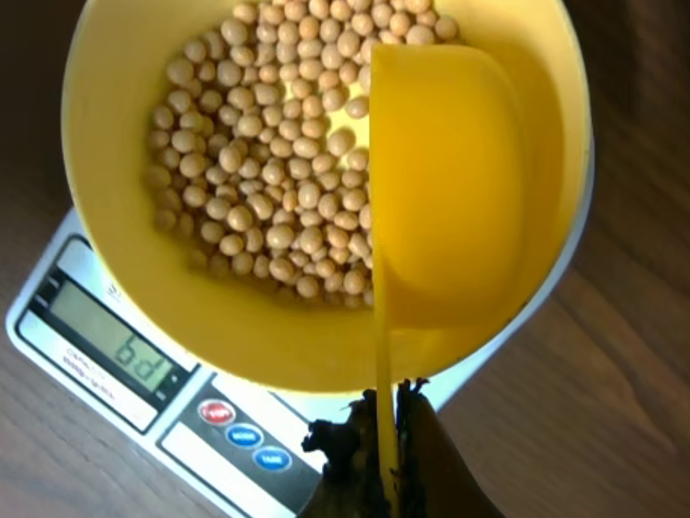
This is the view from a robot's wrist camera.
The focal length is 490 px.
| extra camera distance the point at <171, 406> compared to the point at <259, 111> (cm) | 3.6 |
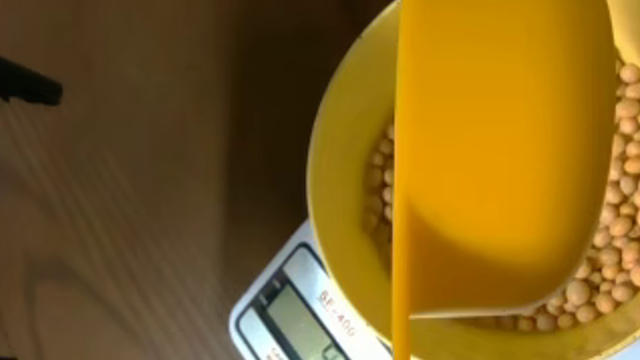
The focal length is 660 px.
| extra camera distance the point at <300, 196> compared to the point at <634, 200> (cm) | 11.3 |
